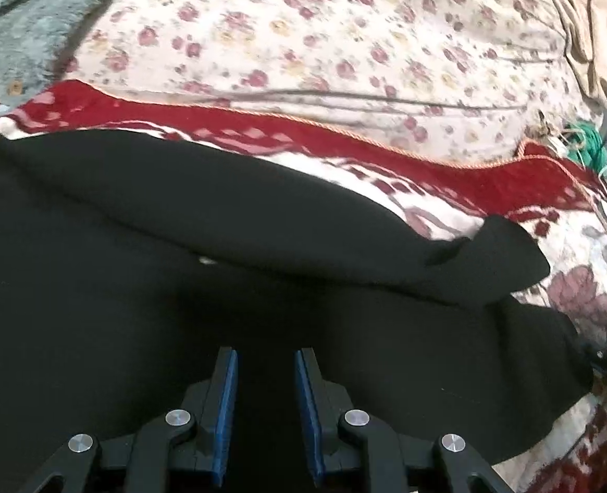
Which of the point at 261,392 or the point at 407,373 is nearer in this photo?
the point at 261,392

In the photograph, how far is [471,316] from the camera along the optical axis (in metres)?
0.21

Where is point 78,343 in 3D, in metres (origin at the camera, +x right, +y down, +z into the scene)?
(-0.097, 0.040, 0.109)

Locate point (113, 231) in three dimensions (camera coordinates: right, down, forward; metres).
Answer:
(-0.104, -0.011, 0.154)

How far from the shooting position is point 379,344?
0.535 ft

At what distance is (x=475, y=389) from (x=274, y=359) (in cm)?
13.4

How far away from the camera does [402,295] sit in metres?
0.20

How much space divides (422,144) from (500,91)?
0.21m

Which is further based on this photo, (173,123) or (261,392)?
(173,123)

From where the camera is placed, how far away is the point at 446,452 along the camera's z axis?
0.06 metres

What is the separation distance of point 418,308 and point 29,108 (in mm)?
415

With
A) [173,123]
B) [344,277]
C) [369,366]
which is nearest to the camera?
[369,366]

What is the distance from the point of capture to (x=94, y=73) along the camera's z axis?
316 millimetres

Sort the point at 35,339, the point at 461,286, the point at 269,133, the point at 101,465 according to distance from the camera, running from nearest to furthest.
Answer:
the point at 101,465
the point at 35,339
the point at 461,286
the point at 269,133

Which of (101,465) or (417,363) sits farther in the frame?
(417,363)

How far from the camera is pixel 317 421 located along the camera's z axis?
0.08m

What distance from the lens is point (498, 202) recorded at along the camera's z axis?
0.44m

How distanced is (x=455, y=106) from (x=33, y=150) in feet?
1.74

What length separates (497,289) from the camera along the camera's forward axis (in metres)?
0.22

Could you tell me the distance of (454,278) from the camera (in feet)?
0.68

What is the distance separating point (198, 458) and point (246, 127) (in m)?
0.34

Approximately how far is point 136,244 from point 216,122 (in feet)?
0.73

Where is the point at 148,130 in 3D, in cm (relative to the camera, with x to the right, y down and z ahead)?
(-14.7, -11.8, 27.4)
